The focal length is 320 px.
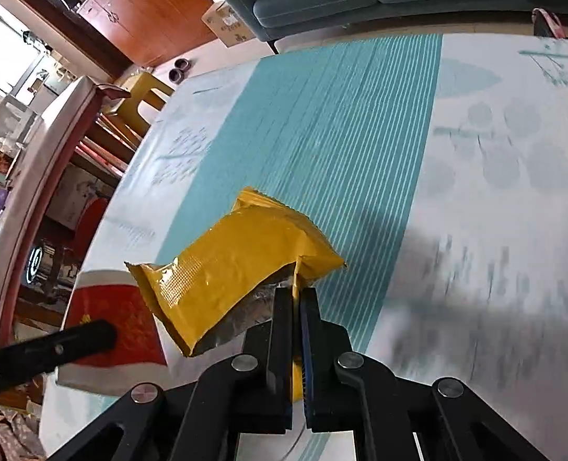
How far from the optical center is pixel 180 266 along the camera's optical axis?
142 mm

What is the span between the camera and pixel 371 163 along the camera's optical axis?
0.741 feet

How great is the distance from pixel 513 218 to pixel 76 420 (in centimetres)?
48.3

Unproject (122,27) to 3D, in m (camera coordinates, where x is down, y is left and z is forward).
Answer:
(-1.958, 1.598, 2.381)

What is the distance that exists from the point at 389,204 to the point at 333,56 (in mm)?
199

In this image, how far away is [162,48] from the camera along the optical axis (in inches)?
101.73

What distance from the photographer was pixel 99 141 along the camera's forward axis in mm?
1269

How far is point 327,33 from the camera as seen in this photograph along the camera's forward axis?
149.2cm

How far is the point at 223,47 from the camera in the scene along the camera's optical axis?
2155mm

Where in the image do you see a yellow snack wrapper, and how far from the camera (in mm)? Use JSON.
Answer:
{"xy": [225, 275], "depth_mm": 134}

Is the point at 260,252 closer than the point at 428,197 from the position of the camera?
Yes

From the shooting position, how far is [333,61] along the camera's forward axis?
301 mm

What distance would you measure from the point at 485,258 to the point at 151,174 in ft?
1.275

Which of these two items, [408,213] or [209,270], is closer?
[209,270]

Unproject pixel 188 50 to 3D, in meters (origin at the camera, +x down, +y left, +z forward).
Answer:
(-1.665, 0.901, 2.551)

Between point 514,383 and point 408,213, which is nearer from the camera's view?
point 514,383

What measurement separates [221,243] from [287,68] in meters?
0.282

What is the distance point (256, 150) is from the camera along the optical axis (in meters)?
0.299
